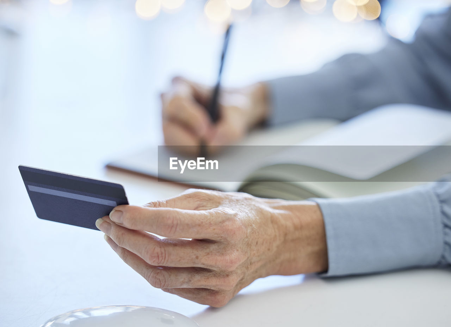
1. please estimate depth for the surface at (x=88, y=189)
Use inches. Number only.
17
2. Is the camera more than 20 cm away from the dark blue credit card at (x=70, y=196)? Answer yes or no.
yes
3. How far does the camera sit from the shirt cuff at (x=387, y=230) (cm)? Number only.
54
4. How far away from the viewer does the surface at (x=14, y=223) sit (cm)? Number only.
58
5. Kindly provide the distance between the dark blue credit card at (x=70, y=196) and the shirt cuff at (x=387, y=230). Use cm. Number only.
28
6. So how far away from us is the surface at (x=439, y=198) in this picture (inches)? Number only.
22
